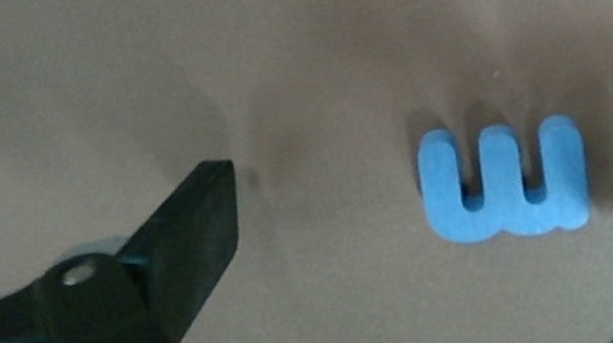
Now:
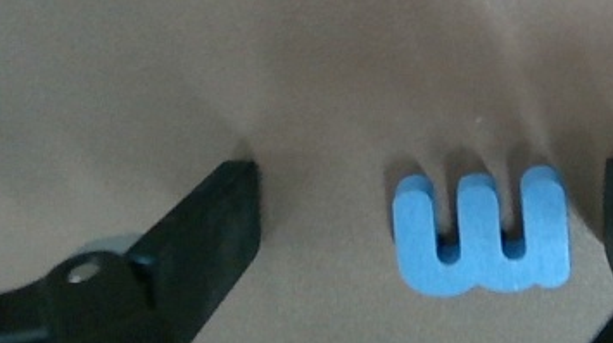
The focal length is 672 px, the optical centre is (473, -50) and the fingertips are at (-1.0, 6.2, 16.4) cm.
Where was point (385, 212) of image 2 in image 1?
[411, 166]
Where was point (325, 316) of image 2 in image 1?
[358, 268]
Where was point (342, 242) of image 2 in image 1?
[372, 196]
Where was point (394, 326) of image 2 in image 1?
[424, 276]
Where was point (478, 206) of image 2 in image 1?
[499, 156]
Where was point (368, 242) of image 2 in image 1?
[396, 195]
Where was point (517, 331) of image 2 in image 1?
[541, 275]
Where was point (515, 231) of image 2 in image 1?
[535, 177]
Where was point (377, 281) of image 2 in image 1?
[406, 233]
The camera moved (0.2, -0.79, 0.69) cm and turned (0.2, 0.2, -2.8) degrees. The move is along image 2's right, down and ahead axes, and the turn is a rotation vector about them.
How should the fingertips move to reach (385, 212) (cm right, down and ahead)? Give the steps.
Match in image 1: (411, 166)
Lens distortion: small
With the camera's turn undone = (411, 166) rotated by (-0.2, -0.2, 2.8) degrees = (398, 165)
Shift in y = 165 - 212 = -47 px
Pixels from centre = 165 - (-50) = 215 px
Depth = (focal length · move down - pixels from centre · move ahead) / shift = (672 · (-0.79) - 215 · 0.69) / (-47) = (-530.88 - 148.35) / (-47) = -679.23 / (-47) = 14.5 cm
Right of the camera = (x - centre x) · depth / focal length = (385 - 473) · 14.5 / 672 = -1.9 cm
Down from the camera = (y - centre y) · depth / focal length = (212 - (-50)) · 14.5 / 672 = 5.7 cm
Offset = (right, down, depth) - fingertips = (-1.9, 5.7, 14.5) - (-1.0, 6.2, 16.4) = (-0.9, -0.5, -1.9) cm
Between the fingers? yes
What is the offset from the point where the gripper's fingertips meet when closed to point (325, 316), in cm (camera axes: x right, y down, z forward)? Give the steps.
Match in image 1: (358, 268)
Lens distortion: small
With the camera's turn undone = (358, 268) rotated by (-0.2, -0.2, 2.8) degrees = (340, 265)
Shift in y = 265 - 316 = -51 px
Pixels from centre = 265 - (-50) = 315 px
Depth = (focal length · move down - pixels from centre · move ahead) / shift = (672 · (-0.79) - 315 · 0.69) / (-51) = (-530.88 - 217.35) / (-51) = -748.23 / (-51) = 14.7 cm
Right of the camera = (x - centre x) · depth / focal length = (325 - 473) · 14.7 / 672 = -3.2 cm
Down from the camera = (y - centre y) · depth / focal length = (316 - (-50)) · 14.7 / 672 = 8.0 cm
Offset = (right, down, depth) - fingertips = (-3.2, 8.0, 14.7) - (-1.0, 6.2, 16.4) = (-2.2, 1.8, -1.7) cm
Between the fingers? maybe
